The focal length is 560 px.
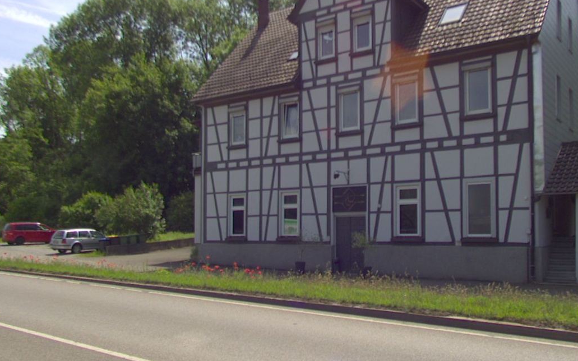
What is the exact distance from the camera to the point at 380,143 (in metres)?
22.4

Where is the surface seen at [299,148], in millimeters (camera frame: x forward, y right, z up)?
(24966, 480, 1362)

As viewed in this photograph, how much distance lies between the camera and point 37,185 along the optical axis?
77582 millimetres

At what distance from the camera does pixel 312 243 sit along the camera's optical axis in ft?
78.7

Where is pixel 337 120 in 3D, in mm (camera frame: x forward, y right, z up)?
(23773, 2082, 2447)

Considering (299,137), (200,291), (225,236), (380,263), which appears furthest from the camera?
(225,236)

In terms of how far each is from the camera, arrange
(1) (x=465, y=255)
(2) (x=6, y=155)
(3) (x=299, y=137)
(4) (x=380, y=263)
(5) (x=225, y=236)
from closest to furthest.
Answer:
(1) (x=465, y=255) → (4) (x=380, y=263) → (3) (x=299, y=137) → (5) (x=225, y=236) → (2) (x=6, y=155)

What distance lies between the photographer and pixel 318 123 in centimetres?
2433

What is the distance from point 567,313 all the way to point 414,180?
1402cm

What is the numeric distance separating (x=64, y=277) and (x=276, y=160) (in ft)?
39.5

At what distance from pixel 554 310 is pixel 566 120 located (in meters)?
16.9

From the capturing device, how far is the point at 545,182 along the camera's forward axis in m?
18.6

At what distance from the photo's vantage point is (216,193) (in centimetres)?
2783

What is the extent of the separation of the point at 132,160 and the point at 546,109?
39.8m

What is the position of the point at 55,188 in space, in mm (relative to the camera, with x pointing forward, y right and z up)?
(74546, -30539, -1107)

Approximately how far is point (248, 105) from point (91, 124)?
103 feet

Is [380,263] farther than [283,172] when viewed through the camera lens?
No

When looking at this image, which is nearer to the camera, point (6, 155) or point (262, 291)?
point (262, 291)

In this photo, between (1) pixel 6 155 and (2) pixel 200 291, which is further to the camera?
(1) pixel 6 155

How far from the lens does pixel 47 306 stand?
10.4 metres

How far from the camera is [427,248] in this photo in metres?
20.8

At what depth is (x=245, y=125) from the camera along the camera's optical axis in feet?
88.6

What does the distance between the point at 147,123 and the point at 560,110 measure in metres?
39.5
